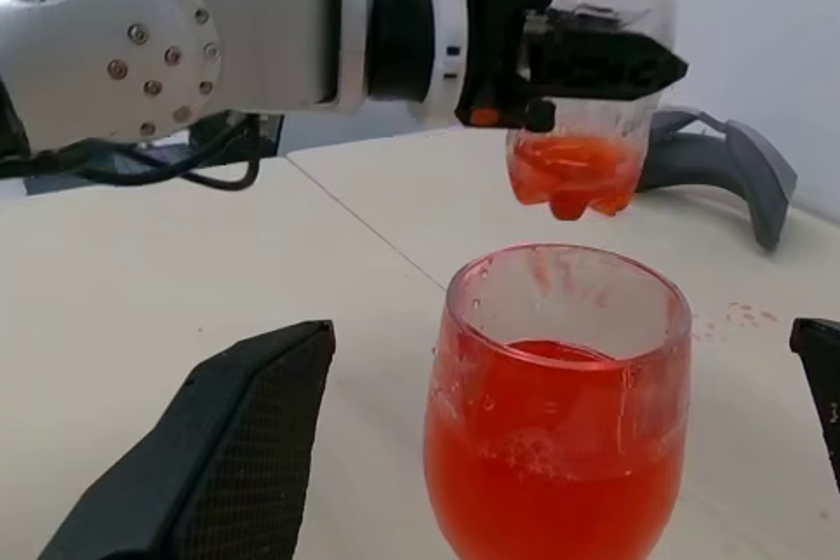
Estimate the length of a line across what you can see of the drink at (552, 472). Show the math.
Real span: about 6.6 cm
Endpoints: (424, 461), (679, 483)
Span in the image = sqrt((679 - 424)^2 + (483 - 461)^2) = 256 px
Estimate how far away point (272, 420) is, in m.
0.08
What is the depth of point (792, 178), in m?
0.57
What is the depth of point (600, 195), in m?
0.31
